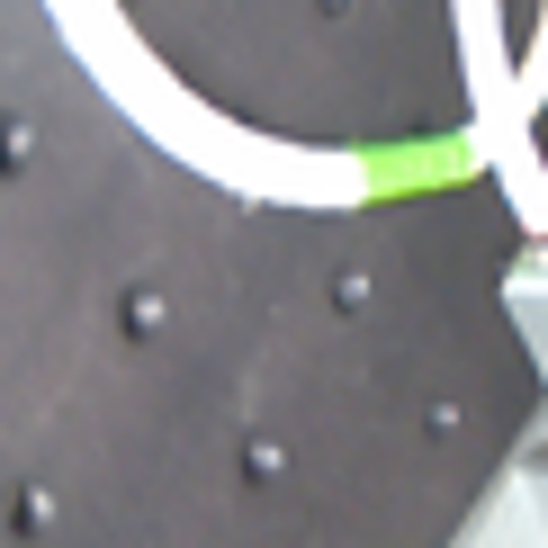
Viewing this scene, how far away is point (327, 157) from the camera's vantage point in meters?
0.144

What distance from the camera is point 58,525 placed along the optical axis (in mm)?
125

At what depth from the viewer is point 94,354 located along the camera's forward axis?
0.420 ft

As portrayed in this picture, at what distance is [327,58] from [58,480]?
6.4 centimetres

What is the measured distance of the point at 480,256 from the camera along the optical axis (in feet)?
0.545

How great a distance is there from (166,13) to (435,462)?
0.072 metres

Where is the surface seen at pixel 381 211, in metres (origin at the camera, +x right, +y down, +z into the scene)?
(0.018, -0.008, 0.155)

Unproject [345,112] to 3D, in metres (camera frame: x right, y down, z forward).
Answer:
(0.011, -0.019, 0.151)

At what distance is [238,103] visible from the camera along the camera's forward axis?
14.1 cm

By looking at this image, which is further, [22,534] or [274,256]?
[274,256]

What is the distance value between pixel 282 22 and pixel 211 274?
0.032m

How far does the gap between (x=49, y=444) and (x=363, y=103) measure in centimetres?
6.5

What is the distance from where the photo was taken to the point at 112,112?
0.427 ft

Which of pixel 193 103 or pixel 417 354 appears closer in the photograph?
pixel 193 103

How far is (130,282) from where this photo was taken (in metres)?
0.131

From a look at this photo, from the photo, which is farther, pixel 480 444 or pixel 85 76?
pixel 480 444

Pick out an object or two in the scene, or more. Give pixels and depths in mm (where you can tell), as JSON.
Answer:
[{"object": "white cable", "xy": [148, 67]}, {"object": "perforated desk", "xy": [58, 516], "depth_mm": 125}]

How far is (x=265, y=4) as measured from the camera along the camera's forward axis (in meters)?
0.144
